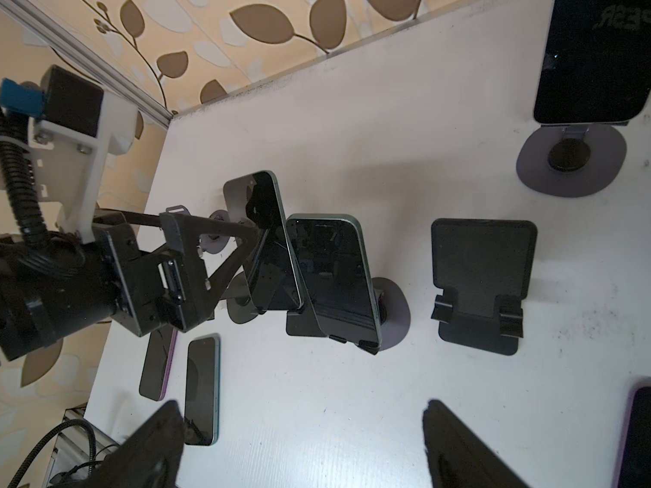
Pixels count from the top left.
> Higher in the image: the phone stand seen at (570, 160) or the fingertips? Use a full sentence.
In the image, the phone stand seen at (570, 160) appears higher than the fingertips.
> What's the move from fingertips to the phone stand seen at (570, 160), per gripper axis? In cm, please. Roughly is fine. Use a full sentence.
My fingers reach the phone stand seen at (570, 160) once I move 27 cm to the right, 3 cm up and 24 cm forward.
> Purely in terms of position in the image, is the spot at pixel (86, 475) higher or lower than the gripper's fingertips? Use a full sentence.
In the image, the spot at pixel (86, 475) appears lower than the gripper's fingertips.
